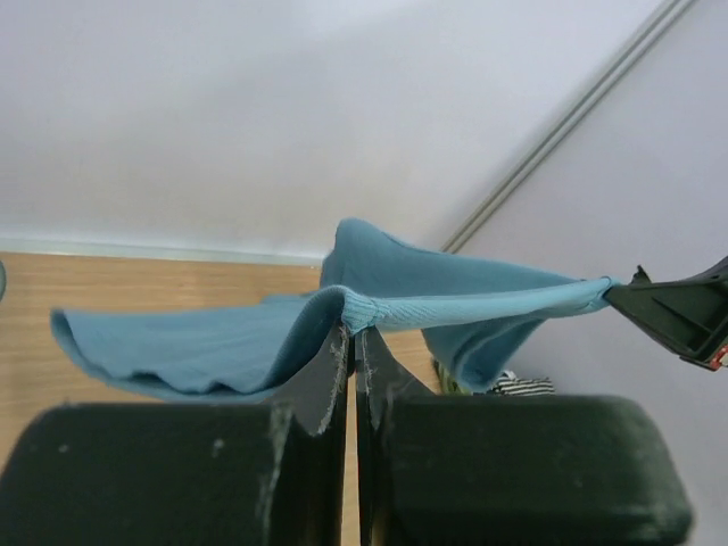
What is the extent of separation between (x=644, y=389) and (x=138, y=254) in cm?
87.7

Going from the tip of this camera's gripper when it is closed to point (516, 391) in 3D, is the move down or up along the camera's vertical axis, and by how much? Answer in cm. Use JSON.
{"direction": "down", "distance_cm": 19.4}

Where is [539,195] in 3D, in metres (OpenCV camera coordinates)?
(0.366, -0.169, 0.933)

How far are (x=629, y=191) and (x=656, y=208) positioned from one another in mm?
56

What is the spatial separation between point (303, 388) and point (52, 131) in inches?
23.03

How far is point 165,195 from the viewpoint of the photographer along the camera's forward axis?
647 mm

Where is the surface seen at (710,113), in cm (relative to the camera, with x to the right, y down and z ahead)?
(55.1, -25.9, 70.5)

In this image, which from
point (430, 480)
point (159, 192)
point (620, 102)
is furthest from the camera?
point (620, 102)

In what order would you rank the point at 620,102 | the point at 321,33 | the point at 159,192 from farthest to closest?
1. the point at 620,102
2. the point at 159,192
3. the point at 321,33

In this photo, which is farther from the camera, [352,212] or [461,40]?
[352,212]

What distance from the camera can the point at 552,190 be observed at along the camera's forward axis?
0.913 meters

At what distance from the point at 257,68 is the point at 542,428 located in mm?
607

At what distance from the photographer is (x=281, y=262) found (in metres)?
0.849

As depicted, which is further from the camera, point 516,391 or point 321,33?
point 516,391

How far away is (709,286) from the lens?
0.363 metres

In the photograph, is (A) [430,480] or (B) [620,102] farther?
(B) [620,102]

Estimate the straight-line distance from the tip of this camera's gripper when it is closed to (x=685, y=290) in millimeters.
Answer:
348

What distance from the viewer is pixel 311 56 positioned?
0.571m

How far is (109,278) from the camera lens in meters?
0.634

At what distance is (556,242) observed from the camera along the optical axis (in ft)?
2.966

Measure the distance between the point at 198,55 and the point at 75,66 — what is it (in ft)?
0.419

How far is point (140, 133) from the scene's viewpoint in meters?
0.560

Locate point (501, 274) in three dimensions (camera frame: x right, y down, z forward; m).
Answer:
(0.081, 0.000, 0.266)

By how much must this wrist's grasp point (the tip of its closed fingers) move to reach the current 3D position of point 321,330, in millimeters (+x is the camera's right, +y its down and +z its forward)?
(-12, 1, 5)

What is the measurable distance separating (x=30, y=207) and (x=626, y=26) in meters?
0.954

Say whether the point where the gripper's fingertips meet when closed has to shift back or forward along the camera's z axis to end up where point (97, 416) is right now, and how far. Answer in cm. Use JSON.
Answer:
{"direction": "back", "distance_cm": 11.6}

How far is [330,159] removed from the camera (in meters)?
0.725
